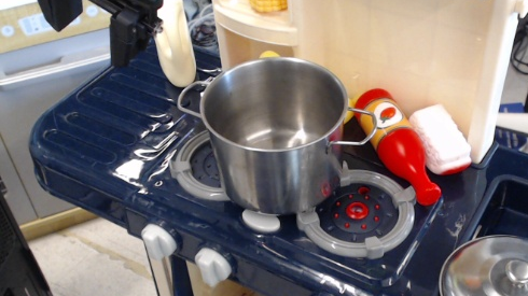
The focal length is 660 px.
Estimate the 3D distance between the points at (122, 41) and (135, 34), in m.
0.009
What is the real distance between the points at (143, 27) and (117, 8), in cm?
2.0
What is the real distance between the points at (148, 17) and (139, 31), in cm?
1.6
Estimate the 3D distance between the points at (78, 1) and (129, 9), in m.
0.077
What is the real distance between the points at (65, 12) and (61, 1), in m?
0.011
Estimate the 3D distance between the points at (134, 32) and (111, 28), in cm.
1.4
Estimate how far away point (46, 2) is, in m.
0.424
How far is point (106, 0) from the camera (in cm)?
40.6
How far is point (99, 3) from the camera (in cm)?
41.1
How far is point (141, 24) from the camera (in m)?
0.405
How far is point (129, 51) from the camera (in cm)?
42.1
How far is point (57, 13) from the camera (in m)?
0.438
